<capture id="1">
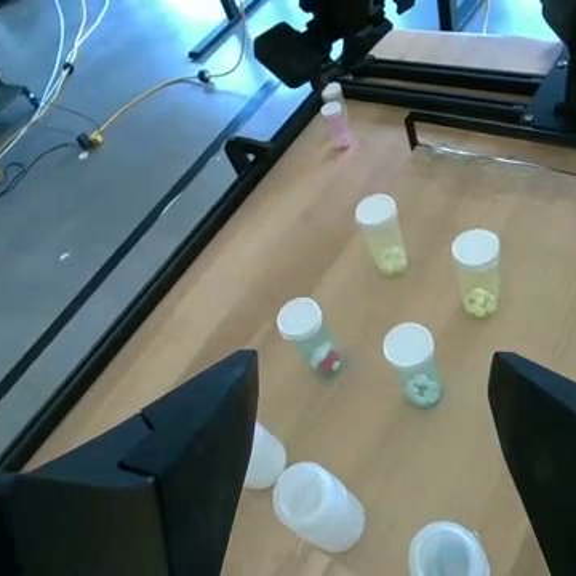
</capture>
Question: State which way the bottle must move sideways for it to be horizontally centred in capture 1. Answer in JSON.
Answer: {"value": "left"}

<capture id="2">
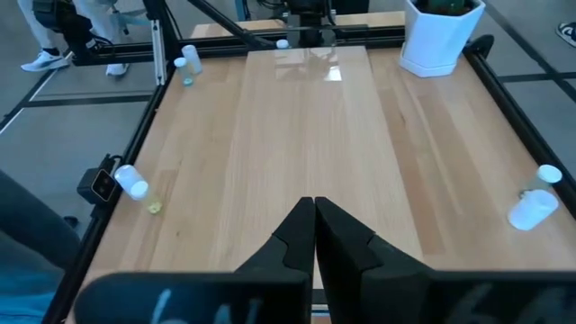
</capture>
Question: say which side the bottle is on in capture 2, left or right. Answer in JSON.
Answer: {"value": "left"}

